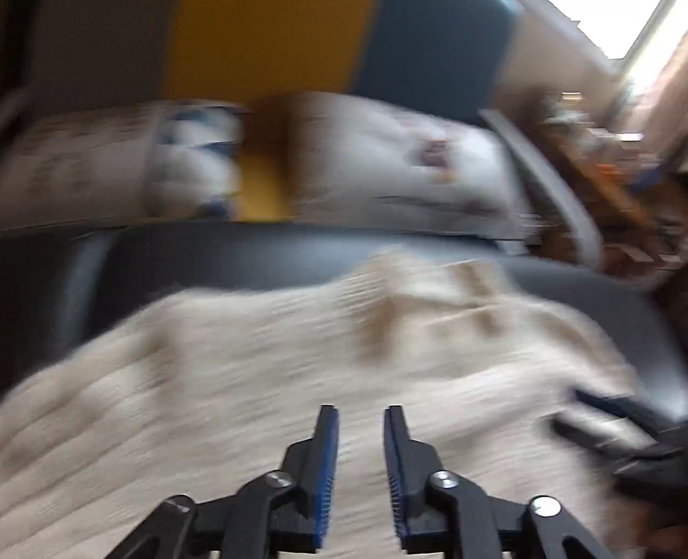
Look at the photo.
camera depth of the spot at 293,217 (centimeters)	52.9
viewer distance to the spot at 550,119 (centimeters)	93.8
3D dist the spot at 492,532 to the spot at 293,217 (centimeters)	51.7
camera range to the spot at 473,380 (centimeters)	19.8
line length the spot at 355,436 to the spot at 550,119 (centimeters)	127.4
the spot at 492,532 z-depth (centimeters)	4.9
